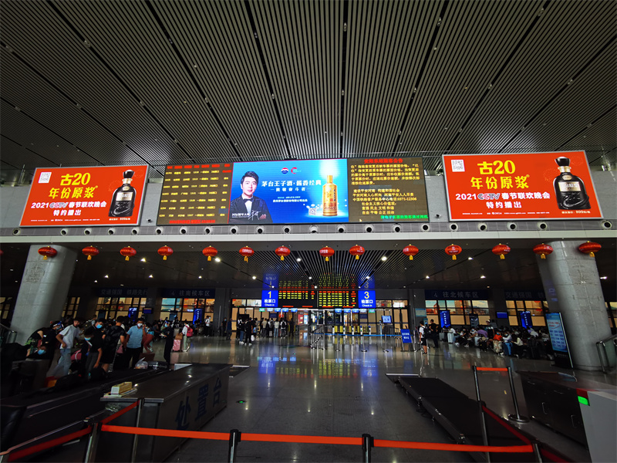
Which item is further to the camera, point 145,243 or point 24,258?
point 24,258

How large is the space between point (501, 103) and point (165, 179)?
32.7 feet

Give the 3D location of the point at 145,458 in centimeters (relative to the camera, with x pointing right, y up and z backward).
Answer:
(-173, -241, -300)

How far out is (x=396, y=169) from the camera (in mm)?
8453

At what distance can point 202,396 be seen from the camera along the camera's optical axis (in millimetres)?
4035

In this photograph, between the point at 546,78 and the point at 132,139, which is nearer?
the point at 546,78

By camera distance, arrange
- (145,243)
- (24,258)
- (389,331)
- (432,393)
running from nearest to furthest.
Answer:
(432,393), (145,243), (24,258), (389,331)

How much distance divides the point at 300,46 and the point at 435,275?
1605 cm

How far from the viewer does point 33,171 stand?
10.1 m

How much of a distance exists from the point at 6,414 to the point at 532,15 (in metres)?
9.95

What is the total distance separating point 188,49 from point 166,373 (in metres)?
6.71

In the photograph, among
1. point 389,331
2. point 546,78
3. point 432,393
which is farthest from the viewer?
point 389,331

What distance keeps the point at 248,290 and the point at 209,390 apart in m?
22.4

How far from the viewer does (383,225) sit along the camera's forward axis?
324 inches

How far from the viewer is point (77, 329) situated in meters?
6.80

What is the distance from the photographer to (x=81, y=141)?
951 centimetres

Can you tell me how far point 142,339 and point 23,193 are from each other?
269 inches

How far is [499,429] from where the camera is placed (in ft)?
11.2

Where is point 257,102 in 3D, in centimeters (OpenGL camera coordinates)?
(-141, 361, -789)

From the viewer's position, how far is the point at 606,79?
6875 millimetres

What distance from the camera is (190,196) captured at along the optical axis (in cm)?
870

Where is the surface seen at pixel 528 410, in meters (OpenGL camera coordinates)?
(3.60, -2.92, -4.62)

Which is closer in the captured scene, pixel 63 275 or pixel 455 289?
pixel 63 275
